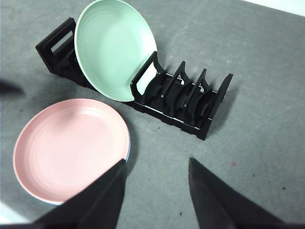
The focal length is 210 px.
What distance separates the spot at pixel (210, 191) from the camera?
About 83 mm from the camera.
farther from camera: the spot at pixel (121, 181) or the spot at pixel (273, 178)?
I think the spot at pixel (273, 178).
How far is the pink plate at (70, 148) from me, looking through this camera?
That's 416 mm.
Camera-to-spot at pixel (247, 118) range?
About 453 mm.
If you measured straight from the pink plate at (70, 148) to the spot at pixel (121, 181) with a ruler, what would you get?
Approximately 345 mm.
What's the depth to the spot at pixel (230, 99)?
Its depth is about 479 mm.
